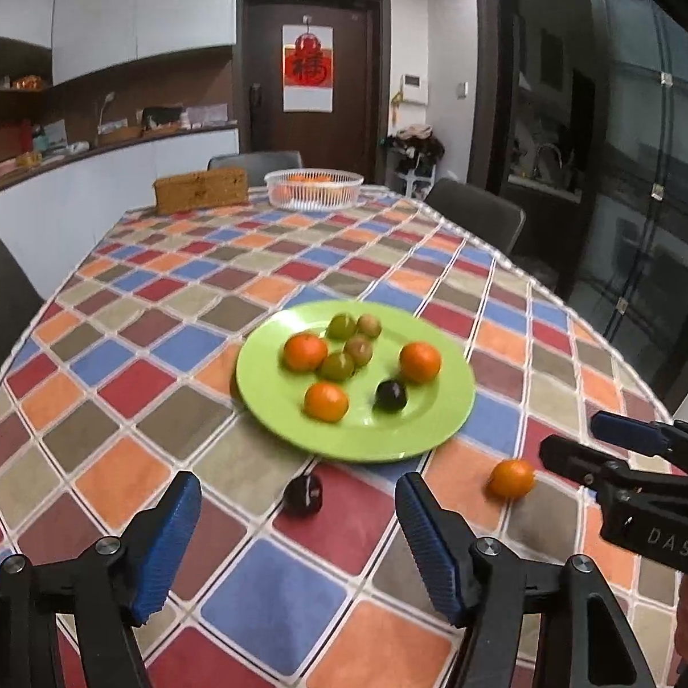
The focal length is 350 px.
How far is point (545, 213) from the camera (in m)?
1.72
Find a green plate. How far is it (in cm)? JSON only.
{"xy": [366, 435], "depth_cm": 26.1}
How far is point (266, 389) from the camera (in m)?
0.30
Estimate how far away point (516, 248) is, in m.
1.88
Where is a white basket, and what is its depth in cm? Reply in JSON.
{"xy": [335, 193], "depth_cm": 78.6}
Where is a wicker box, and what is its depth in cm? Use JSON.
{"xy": [208, 188], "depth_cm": 80.0}
